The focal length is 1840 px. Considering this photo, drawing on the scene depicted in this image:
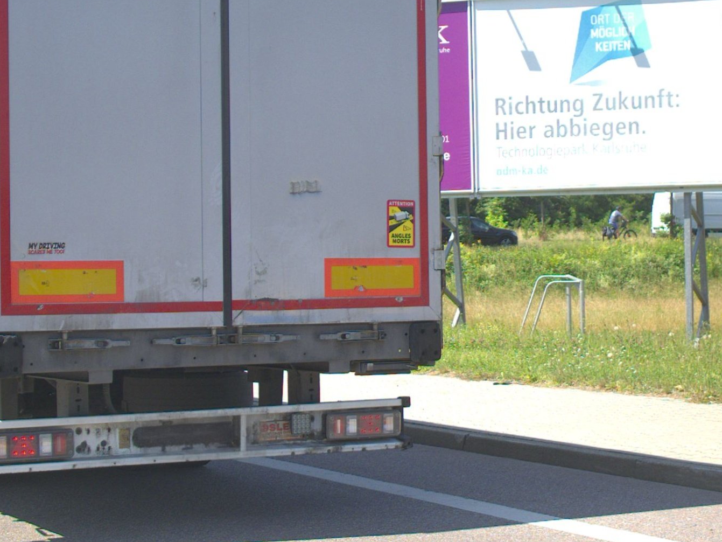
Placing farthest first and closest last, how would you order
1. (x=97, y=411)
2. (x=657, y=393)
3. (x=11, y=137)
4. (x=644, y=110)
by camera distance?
(x=644, y=110) → (x=657, y=393) → (x=97, y=411) → (x=11, y=137)

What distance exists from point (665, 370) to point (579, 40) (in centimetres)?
1922

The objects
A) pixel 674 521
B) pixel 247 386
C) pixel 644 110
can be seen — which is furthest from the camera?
pixel 644 110

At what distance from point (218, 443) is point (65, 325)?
121 cm

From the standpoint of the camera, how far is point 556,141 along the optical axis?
35.3m

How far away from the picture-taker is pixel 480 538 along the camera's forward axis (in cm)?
931

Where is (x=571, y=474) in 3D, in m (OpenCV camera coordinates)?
(1.35, 1.30, 11.87)

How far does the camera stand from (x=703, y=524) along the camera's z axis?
954 centimetres

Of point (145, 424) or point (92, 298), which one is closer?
point (92, 298)

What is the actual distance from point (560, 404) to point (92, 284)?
7485mm

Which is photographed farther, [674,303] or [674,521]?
[674,303]

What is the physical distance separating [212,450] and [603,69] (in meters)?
26.8

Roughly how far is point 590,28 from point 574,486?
24.7 m

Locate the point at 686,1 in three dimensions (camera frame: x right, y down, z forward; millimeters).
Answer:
(6054, -4966, 34287)

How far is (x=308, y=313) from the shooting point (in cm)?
897

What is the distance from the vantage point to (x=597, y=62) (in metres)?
35.0

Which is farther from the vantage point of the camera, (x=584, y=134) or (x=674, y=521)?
(x=584, y=134)

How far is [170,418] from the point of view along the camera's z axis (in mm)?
10488

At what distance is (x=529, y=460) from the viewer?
12.6 metres

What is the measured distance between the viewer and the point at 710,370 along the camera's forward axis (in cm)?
1588

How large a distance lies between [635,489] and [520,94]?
24.9 metres

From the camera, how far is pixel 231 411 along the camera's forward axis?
408 inches

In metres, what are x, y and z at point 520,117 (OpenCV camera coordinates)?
(3.08, -2.93, 35.53)
